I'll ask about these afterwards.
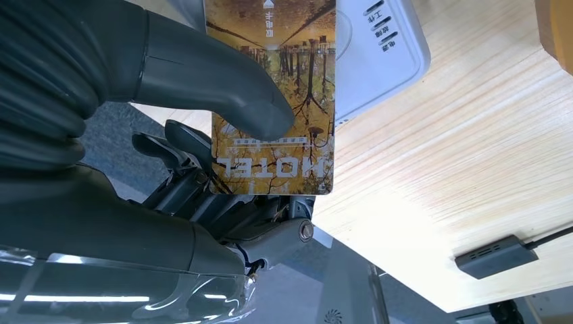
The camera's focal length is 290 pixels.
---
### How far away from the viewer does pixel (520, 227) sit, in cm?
29.3

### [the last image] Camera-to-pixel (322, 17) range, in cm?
11.9

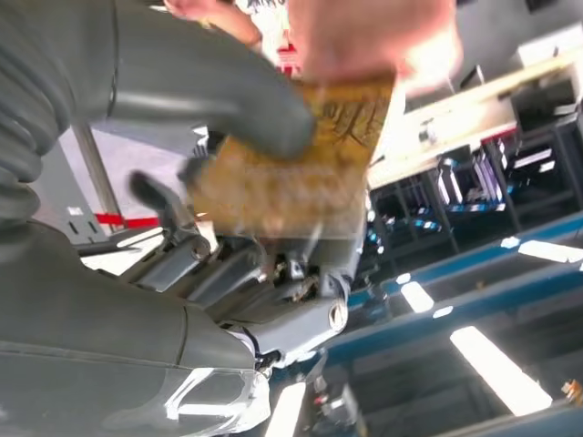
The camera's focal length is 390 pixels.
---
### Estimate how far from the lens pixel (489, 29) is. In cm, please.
248.5

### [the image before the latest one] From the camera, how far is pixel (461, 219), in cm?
28.9

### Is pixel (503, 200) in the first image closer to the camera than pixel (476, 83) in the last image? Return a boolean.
true

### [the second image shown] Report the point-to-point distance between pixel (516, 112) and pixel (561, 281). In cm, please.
188.1

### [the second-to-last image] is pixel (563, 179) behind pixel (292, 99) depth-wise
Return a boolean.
true

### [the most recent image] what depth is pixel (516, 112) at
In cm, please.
253.3

